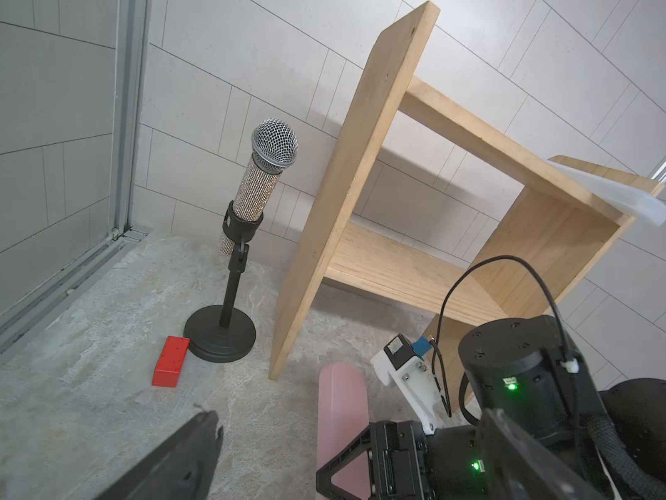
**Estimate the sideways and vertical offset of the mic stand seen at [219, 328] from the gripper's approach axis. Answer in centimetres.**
left 21.1, down 20.3

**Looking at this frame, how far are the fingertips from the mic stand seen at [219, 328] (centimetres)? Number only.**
41.4

